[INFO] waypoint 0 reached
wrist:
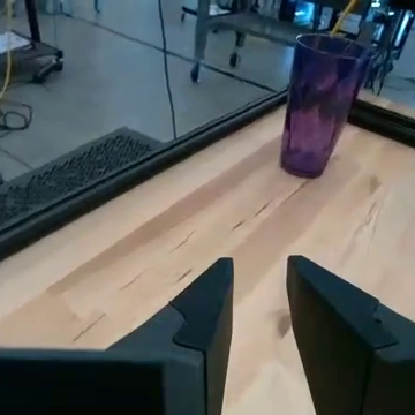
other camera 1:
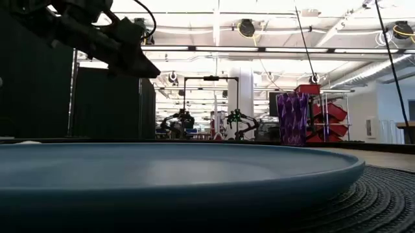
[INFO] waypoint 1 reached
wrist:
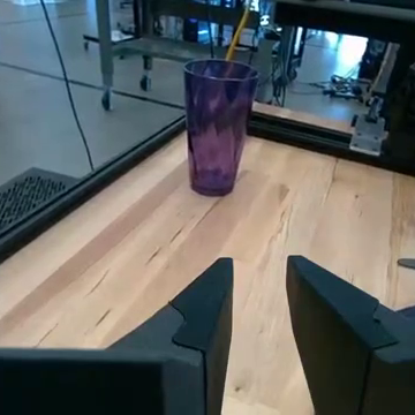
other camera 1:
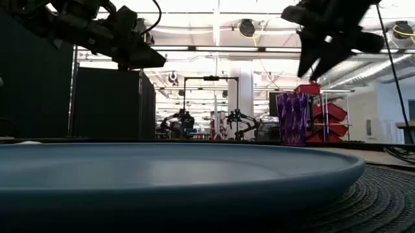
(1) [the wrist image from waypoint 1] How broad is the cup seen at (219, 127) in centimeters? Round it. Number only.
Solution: 7
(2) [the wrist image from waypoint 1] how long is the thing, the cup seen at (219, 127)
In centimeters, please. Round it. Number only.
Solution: 17
